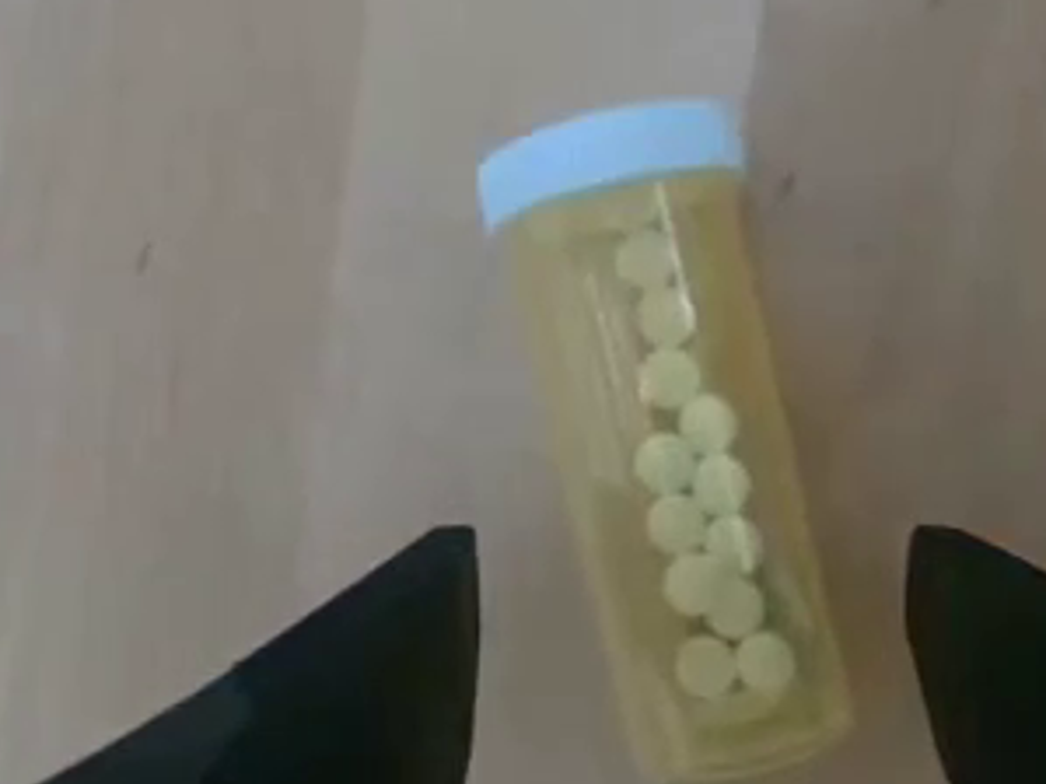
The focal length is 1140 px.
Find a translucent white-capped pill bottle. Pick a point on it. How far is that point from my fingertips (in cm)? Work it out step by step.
Where the fingertips would meet: at (701, 583), depth ≈ 11.0 cm
Translucent white-capped pill bottle: at (613, 187), depth ≈ 10.4 cm
Forward = object depth - fingertip depth = 10.4 - 11.0 = -0.6 cm
Right of the fingertips ≈ -0.9 cm
Down from the fingertips ≈ -3.7 cm
Straight-line distance = √(forward² + right² + down²) = √((-0.6)² + (-0.9)² + (-3.7)²) = 3.9 cm
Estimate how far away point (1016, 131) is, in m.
0.119
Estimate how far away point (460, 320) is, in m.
0.129
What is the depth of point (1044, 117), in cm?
11.9
